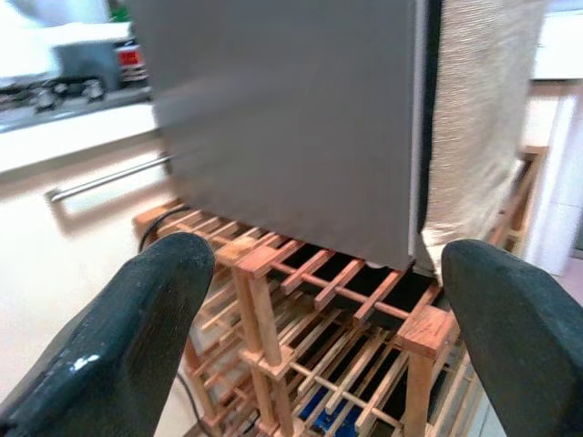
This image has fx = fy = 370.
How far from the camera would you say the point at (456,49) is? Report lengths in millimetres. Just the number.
287
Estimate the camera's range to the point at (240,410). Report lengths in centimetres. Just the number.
79.7
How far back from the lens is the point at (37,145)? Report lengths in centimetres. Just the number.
47.8
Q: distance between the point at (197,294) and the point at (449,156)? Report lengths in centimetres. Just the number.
29.4
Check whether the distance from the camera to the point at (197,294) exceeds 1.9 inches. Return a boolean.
True
